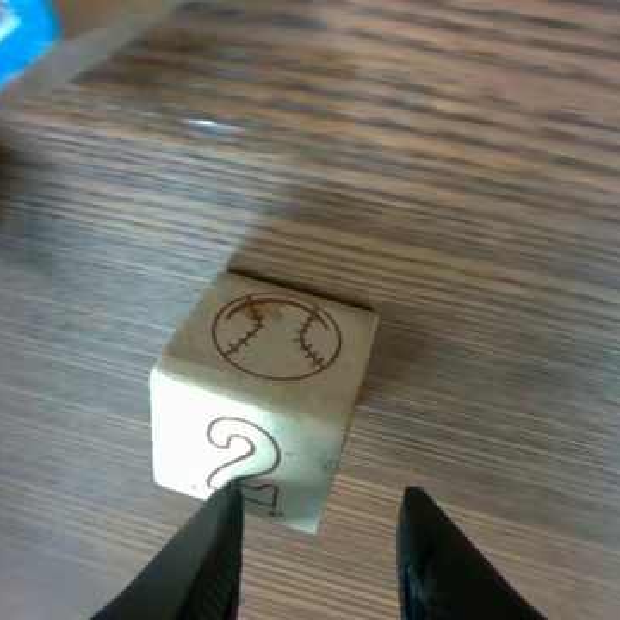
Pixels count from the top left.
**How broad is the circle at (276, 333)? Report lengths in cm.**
2.2 cm

